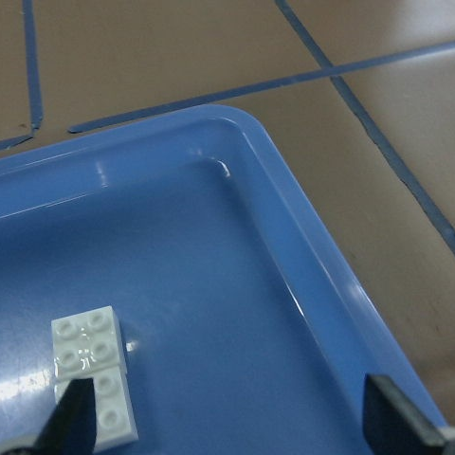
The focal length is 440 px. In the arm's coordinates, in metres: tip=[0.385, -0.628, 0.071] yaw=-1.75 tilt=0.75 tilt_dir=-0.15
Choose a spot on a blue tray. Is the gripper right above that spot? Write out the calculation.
Blue tray: at (174, 220)
Where the gripper would land: (225, 429)
Offset right in the picture ≈ -0.025 m
Offset up in the picture ≈ 0.126 m
Picture right, in the arm's axes = (cos(yaw), sin(yaw)) = (cos(-1.75), sin(-1.75)) = (-0.178, -0.984)
Picture up, in the arm's axes = (-sin(yaw), cos(yaw)) = (0.984, -0.178)
Move = offset right × picture right + offset up × picture up = -0.025 × (-0.178, -0.984) + 0.126 × (0.984, -0.178) = (0.128, 0.002) m
New position = tip + move = (0.385, -0.628) + (0.128, 0.002) = (0.513, -0.626) m
Length of the move = √(0.128² + 0.002²) = 0.128 m
Lined up (within 0.02 m)? 0.128 ≥ 0.02, so no
